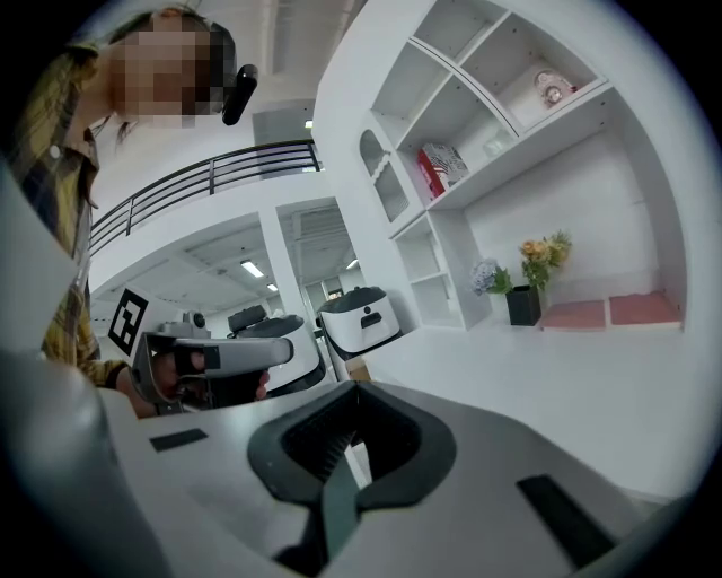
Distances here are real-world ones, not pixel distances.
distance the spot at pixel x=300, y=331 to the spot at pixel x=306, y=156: 9 feet
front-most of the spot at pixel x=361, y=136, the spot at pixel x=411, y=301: The spot at pixel x=361, y=136
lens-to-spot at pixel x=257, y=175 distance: 6 feet
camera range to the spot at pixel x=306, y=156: 7 feet
